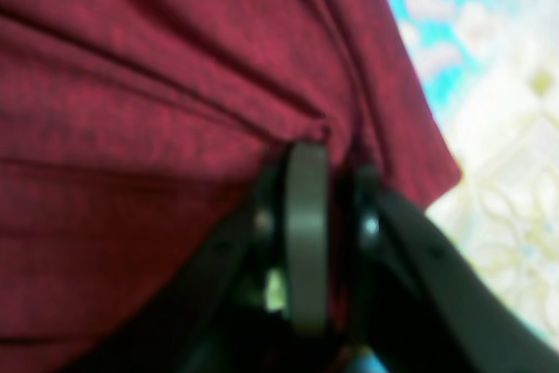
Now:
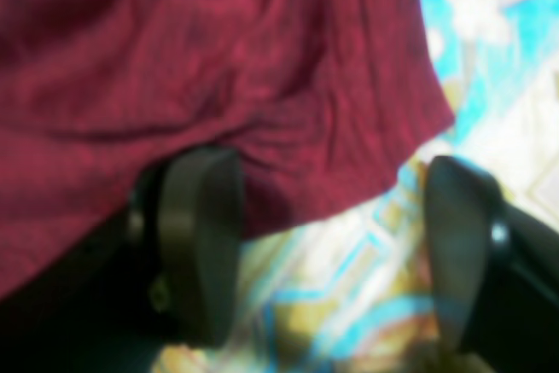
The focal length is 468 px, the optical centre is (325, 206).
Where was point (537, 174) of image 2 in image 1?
hidden
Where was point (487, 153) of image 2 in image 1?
hidden
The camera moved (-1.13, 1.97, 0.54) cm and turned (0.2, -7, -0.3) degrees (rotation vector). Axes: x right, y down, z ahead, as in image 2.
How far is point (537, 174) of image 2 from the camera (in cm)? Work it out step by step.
Same point in image 1: hidden, so can't triangulate
Estimated depth ≈ 11.7 cm
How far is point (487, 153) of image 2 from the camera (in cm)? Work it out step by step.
Same point in image 1: hidden, so can't triangulate
Estimated depth ≈ 11.8 cm
